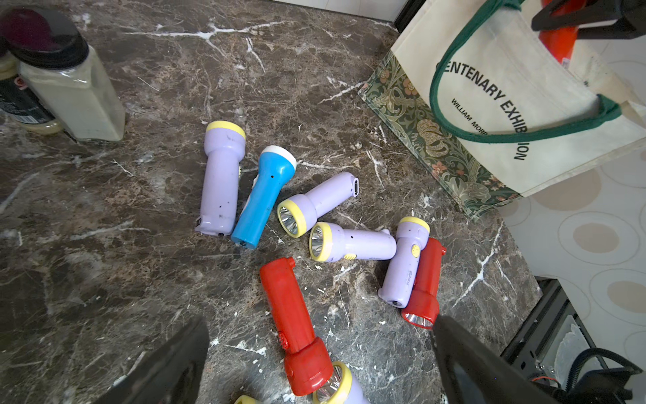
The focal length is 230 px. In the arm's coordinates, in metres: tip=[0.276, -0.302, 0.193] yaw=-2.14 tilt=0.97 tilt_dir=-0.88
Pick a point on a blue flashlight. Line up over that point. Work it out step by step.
Blue flashlight: pixel (277, 162)
Spot straight below the gripper: (252, 319)
Gap right in the image ≈ 0.001 m
Gap up in the image ≈ 0.160 m
Image right, in the arm's axes = (cos(yaw), sin(yaw)) = (cos(-2.14), sin(-2.14)) = (-0.539, -0.842)
Image up, in the arm's axes = (-sin(yaw), cos(yaw)) = (0.842, -0.539)
Move = gap right × image right + gap up × image up = 0.001 × (-0.539, -0.842) + 0.160 × (0.842, -0.539) = (0.134, -0.087) m
Target = tip + move = (0.276, -0.302) + (0.134, -0.087) = (0.410, -0.389) m
Distance to move = √(0.134² + (-0.087)²) = 0.160 m
Lined up to begin with (within 0.02 m)? 0.160 ≥ 0.02, so no
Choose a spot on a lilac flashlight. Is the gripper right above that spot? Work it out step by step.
Lilac flashlight: pixel (301, 209)
Spot straight below the gripper: (252, 319)
Gap right in the image ≈ 0.035 m
Gap up in the image ≈ 0.108 m
Image right, in the arm's axes = (cos(yaw), sin(yaw)) = (cos(-2.14), sin(-2.14)) = (-0.539, -0.842)
Image up, in the arm's axes = (-sin(yaw), cos(yaw)) = (0.842, -0.539)
Move = gap right × image right + gap up × image up = 0.035 × (-0.539, -0.842) + 0.108 × (0.842, -0.539) = (0.072, -0.088) m
Target = tip + move = (0.276, -0.302) + (0.072, -0.088) = (0.348, -0.390) m
Distance to move = √(0.072² + (-0.088)²) = 0.114 m
Lined up (within 0.02 m)? 0.114 ≥ 0.02, so no
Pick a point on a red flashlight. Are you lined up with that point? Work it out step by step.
Red flashlight: pixel (420, 313)
Spot straight below the gripper: (252, 319)
Gap right in the image ≈ 0.204 m
Gap up in the image ≈ 0.004 m
Image right, in the arm's axes = (cos(yaw), sin(yaw)) = (cos(-2.14), sin(-2.14)) = (-0.539, -0.842)
Image up, in the arm's axes = (-sin(yaw), cos(yaw)) = (0.842, -0.539)
Move = gap right × image right + gap up × image up = 0.204 × (-0.539, -0.842) + 0.004 × (0.842, -0.539) = (-0.107, -0.174) m
Target = tip + move = (0.276, -0.302) + (-0.107, -0.174) = (0.169, -0.476) m
Distance to move = √((-0.107)² + (-0.174)²) = 0.204 m
Lined up (within 0.02 m)? 0.204 ≥ 0.02, so no
